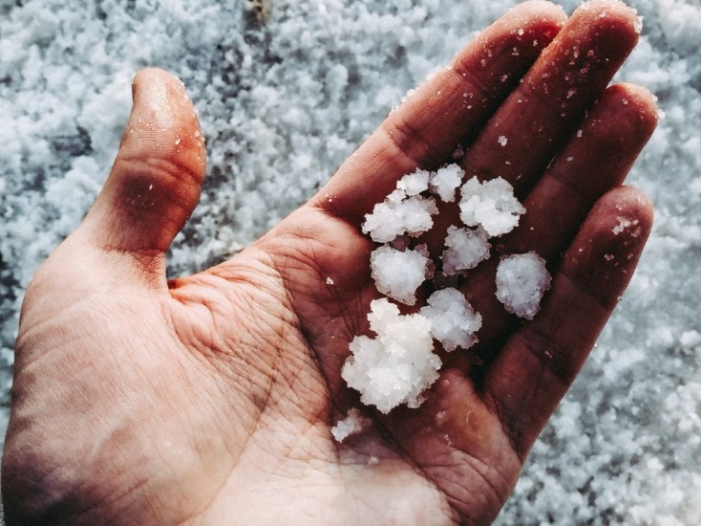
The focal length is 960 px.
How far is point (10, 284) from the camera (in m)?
0.337
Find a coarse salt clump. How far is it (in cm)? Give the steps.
Location: (392, 359)
Edge pixels: (383, 412), (397, 307)
Span in pixels = √((397 - 383)² + (412 - 307)²) = 106 px
Actual span ≈ 3.1 cm
Distance = focal length × actual span / span in pixels = 960 × 3.1 / 106 = 28.1 cm
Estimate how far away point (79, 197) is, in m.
0.342
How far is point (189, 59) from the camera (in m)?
0.355
